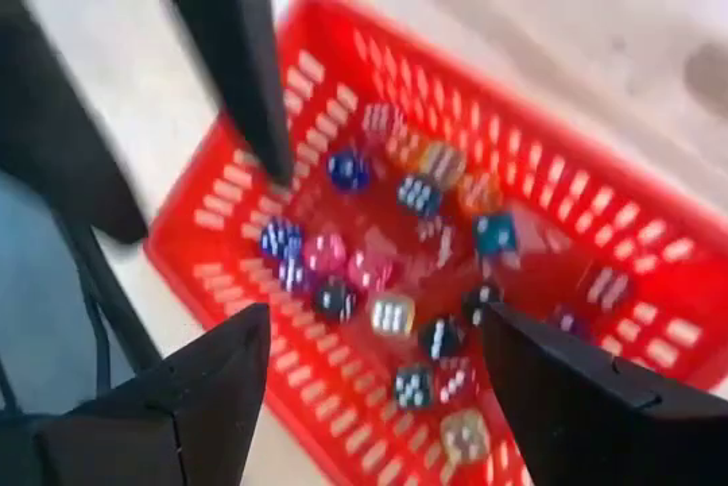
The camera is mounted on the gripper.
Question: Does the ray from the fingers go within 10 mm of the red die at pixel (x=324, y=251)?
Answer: No

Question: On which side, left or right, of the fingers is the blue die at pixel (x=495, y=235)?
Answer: Right

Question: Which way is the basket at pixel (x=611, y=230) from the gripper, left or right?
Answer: Right

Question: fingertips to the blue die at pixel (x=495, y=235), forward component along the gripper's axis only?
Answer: 50 mm

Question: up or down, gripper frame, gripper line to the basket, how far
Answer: 15 mm up

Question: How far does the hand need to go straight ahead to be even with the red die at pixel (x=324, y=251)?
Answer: 76 mm

